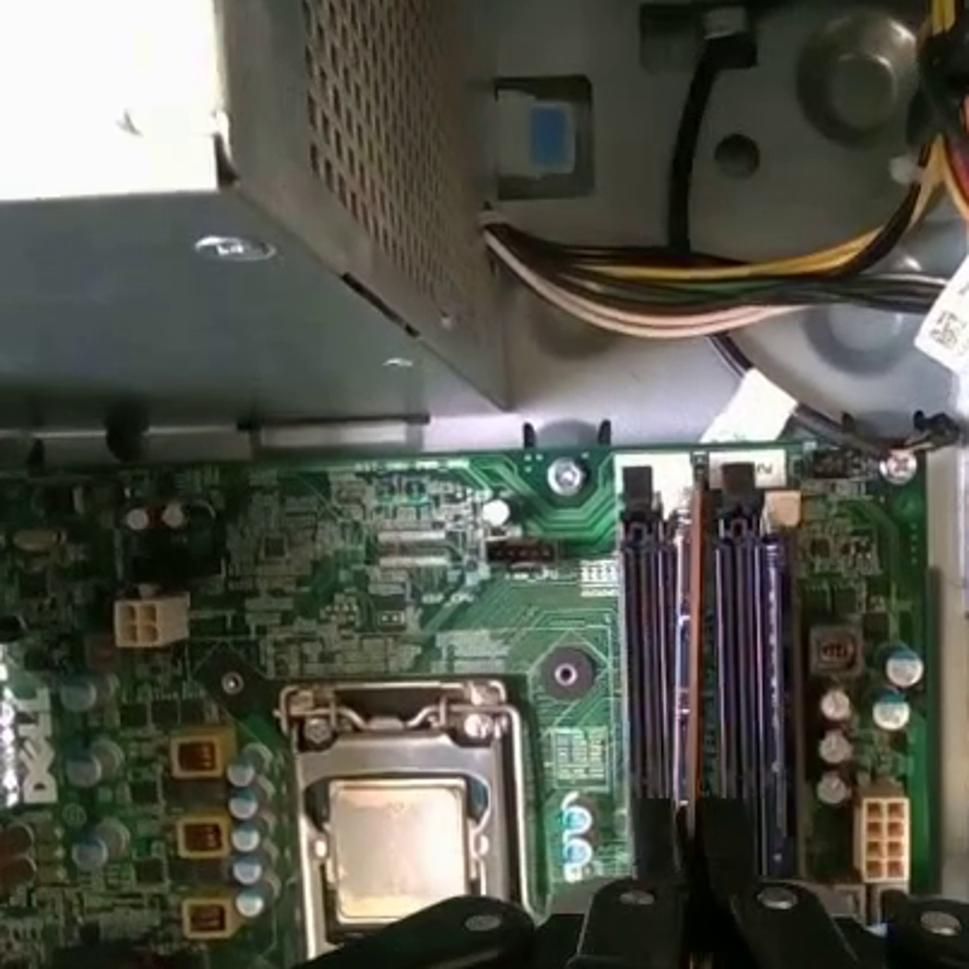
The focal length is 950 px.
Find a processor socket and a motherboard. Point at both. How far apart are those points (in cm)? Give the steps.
Processor socket: at (412, 785), depth ≈ 20.9 cm
Motherboard: at (198, 722), depth ≈ 21.2 cm
Offset across the image ≈ 5.0 cm
Depth offset = 21.2 - 20.9 = 0.3 cm
Straight-line distance = √(offset across the image² + depth offset²) = √(5.0² + 0.3²) = 5.0 cm
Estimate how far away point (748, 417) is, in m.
0.209
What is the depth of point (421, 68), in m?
0.133
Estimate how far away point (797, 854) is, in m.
0.203
